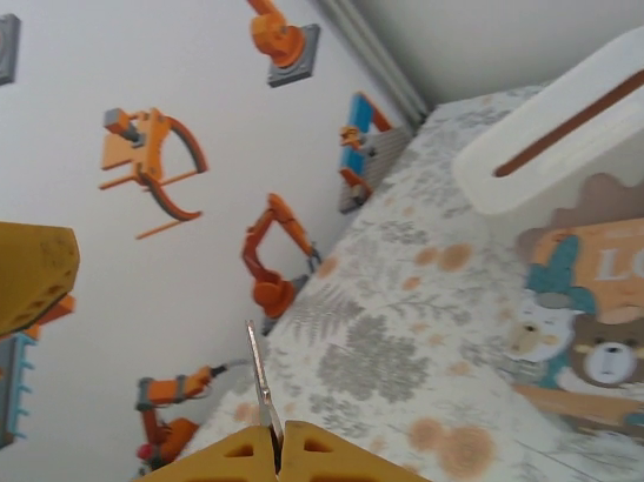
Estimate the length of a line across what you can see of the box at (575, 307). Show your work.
Real span: about 14.0 cm
Edges: (575, 228), (575, 428)
Span in pixels = 428 - 228 = 200 px
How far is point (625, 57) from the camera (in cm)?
38.0
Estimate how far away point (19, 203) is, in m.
0.595
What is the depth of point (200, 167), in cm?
68.6
